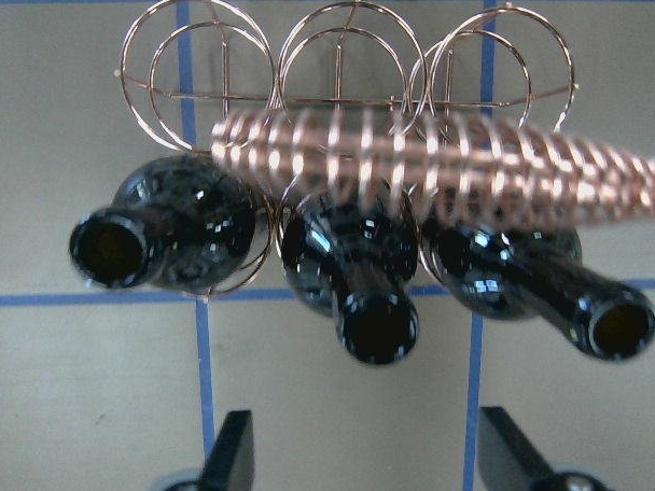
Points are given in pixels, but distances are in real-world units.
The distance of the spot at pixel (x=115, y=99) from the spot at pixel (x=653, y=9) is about 17 inches.
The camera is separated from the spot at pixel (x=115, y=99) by 15 inches.
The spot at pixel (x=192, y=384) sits 17 inches from the camera.
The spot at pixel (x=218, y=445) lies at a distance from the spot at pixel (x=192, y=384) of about 13 inches.
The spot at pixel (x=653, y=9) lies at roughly 15 inches from the camera.
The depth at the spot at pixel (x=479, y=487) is 18 inches.
